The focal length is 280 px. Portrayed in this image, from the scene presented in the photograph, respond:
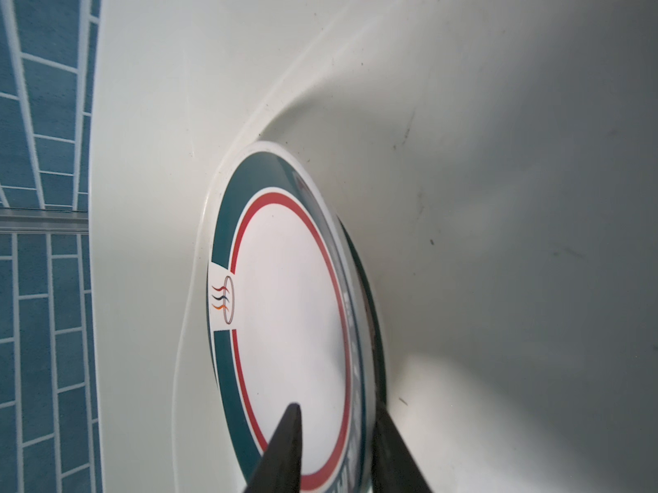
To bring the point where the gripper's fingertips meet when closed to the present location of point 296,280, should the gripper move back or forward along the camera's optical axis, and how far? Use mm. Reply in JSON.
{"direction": "forward", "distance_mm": 48}

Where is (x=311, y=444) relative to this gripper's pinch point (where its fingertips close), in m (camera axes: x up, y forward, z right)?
(-0.036, 0.039, -0.008)

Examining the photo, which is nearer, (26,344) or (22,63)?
(22,63)

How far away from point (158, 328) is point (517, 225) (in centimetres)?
25.1

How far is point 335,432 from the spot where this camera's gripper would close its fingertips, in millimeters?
36

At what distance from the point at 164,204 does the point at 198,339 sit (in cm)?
10.4

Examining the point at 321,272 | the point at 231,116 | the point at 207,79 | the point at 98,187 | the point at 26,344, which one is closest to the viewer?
the point at 321,272

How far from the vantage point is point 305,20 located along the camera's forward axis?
0.377 ft

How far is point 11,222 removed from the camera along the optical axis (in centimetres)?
47.2

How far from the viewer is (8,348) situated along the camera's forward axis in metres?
0.444

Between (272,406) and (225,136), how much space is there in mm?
161

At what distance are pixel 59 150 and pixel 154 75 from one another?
0.339m

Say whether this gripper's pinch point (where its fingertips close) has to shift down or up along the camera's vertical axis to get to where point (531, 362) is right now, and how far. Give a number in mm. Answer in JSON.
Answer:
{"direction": "up", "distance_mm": 21}

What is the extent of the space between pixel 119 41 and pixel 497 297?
7.24 inches

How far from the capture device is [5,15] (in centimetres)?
21.2

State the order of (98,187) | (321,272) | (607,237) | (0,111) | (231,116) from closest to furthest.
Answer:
1. (607,237)
2. (321,272)
3. (231,116)
4. (98,187)
5. (0,111)

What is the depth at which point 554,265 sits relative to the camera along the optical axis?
0.079 meters

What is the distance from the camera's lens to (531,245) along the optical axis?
82mm

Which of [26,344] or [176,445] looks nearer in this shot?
[176,445]

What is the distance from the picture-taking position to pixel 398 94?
0.350 ft

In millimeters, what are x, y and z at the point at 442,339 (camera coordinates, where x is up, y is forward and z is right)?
(-33, 102, 42)

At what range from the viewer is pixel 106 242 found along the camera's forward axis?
0.200m

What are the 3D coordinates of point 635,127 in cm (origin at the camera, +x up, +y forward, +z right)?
(2.7, 6.7, 7.4)

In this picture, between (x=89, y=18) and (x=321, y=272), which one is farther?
(x=89, y=18)

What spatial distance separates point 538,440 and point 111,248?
0.257 metres

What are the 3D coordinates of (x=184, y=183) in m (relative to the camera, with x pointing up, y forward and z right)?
(0.044, 0.210, -0.108)

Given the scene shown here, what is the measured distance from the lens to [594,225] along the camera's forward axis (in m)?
0.073
